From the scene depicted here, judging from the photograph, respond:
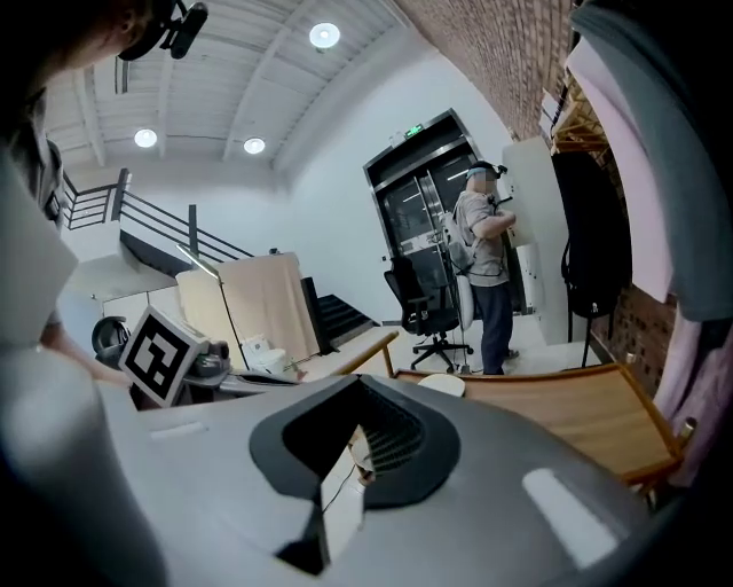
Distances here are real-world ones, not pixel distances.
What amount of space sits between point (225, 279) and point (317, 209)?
9.031ft

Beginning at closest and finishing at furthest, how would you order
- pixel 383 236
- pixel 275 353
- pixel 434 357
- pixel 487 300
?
pixel 487 300 < pixel 434 357 < pixel 275 353 < pixel 383 236

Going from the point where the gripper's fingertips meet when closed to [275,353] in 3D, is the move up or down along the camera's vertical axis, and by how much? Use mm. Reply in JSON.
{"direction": "down", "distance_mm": 734}

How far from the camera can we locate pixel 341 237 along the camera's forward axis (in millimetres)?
3710

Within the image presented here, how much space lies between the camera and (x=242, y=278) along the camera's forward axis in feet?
7.402

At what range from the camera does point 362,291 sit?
3.698 m

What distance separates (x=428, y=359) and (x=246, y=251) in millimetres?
4318

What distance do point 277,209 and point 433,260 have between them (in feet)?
14.336

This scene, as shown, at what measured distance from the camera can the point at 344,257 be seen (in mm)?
3781

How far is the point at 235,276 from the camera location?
7.197 ft

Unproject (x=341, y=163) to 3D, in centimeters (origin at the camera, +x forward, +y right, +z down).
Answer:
(325.5, -45.2, -278.4)

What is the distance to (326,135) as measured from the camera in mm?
3289

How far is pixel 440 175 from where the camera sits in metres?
2.394

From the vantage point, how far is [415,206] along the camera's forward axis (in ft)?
9.207

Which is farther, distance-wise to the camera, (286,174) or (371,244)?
(286,174)

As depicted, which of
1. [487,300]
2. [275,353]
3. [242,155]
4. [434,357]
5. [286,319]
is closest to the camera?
[487,300]

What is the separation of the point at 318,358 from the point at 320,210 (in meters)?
3.303

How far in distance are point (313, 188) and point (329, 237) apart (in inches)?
55.50

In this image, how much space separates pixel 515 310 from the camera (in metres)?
2.024

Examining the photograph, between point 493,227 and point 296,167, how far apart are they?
5.259 meters

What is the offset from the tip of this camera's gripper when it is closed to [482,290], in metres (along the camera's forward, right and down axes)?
(0.933, 0.821, -0.059)

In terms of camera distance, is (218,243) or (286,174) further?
(286,174)

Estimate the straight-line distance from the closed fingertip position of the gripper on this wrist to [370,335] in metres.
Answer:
3.234

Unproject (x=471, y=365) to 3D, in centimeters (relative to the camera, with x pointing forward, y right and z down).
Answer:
(138.1, 100.3, 68.1)

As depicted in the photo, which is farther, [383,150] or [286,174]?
[286,174]

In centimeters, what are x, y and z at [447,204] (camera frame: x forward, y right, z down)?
(245.9, 135.9, -139.8)

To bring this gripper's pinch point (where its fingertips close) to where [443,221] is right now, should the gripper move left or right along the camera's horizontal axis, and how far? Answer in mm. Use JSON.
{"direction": "right", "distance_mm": 617}
